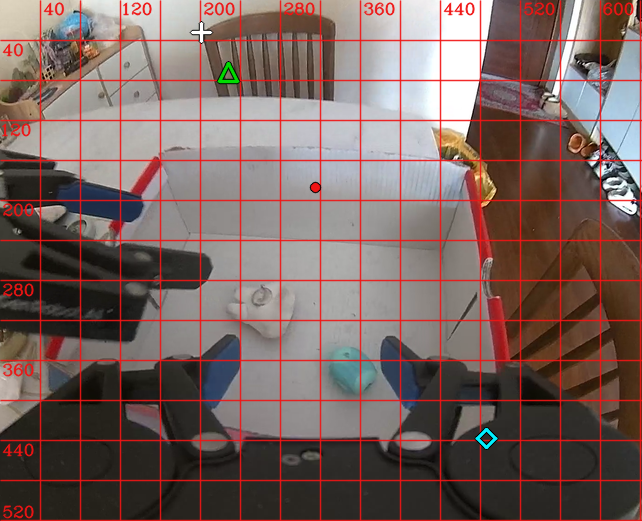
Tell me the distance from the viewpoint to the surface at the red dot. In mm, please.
302 millimetres
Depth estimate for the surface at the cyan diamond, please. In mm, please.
54 millimetres
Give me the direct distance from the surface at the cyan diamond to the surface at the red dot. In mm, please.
269 millimetres
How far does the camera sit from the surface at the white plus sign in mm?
1041 millimetres
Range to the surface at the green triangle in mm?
1107 millimetres
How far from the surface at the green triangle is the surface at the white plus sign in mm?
218 millimetres
